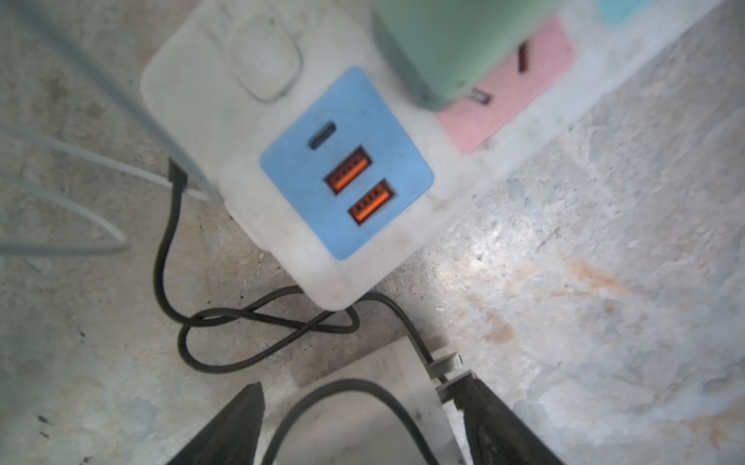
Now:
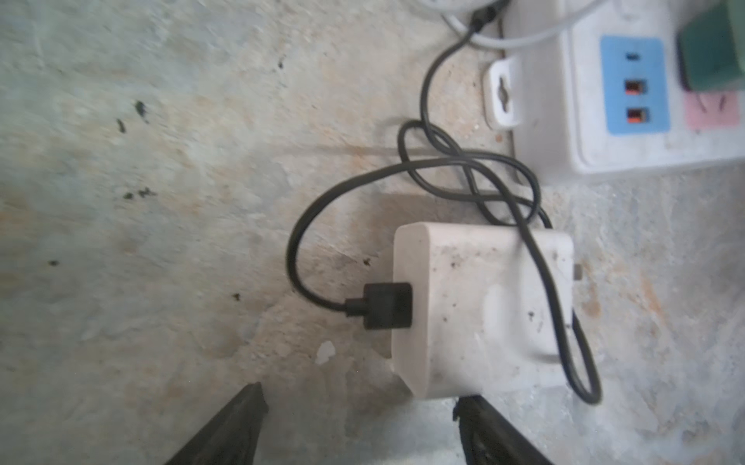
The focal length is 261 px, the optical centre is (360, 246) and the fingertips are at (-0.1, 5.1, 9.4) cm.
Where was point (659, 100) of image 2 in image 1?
[398, 154]
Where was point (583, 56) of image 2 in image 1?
[252, 207]
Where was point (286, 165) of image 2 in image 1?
[142, 395]
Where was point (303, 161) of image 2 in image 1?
[150, 386]
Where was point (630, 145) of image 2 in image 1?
[377, 250]
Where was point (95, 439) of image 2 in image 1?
out of view
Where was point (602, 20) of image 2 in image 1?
[249, 137]
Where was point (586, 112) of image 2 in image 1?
[297, 263]
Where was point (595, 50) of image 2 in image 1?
[261, 183]
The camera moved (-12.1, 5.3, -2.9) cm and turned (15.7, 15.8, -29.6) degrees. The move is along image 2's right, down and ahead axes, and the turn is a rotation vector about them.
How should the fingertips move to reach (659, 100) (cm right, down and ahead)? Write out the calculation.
In image 1: (398, 154)
Lens distortion: small
With the camera's turn undone = (398, 154) rotated by (-15.7, -15.8, 29.6) degrees = (349, 238)
Parallax in x = 349 - 659 = -310 px
Pixels from centre = 349 - 360 = -11 px
Depth = (focal length · move right - pixels from centre · move ahead) / parallax = (261 · (-12.1) - (-11) · (-2.9)) / (-310) = (-3158.1 - 31.9) / (-310) = -3190 / (-310) = 10.3 cm
Right of the camera ≈ 11.8 cm
Down from the camera ≈ -5.4 cm
From the fingertips = (right, down, depth) - fingertips = (11.8, -5.4, 10.3) - (-0.1, 5.1, 9.4) = (11.9, -10.5, 0.9) cm
Is that point where the fingertips would close? no
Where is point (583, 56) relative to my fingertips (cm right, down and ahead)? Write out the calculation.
In image 1: (252, 207)
Lens distortion: small
With the camera's turn undone = (252, 207) rotated by (-15.7, -15.8, 29.6) degrees = (184, 202)
Parallax in x = 184 - 583 = -399 px
Pixels from centre = 184 - 360 = -176 px
Depth = (focal length · move right - pixels from centre · move ahead) / parallax = (261 · (-12.1) - (-176) · (-2.9)) / (-399) = (-3158.1 - 510.4) / (-399) = -3668.5 / (-399) = 9.2 cm
Right of the camera ≈ 7.9 cm
Down from the camera ≈ -6.3 cm
From the fingertips = (right, down, depth) - fingertips = (7.9, -6.3, 9.2) - (-0.1, 5.1, 9.4) = (8.0, -11.4, -0.2) cm
Is that point where the fingertips would close? no
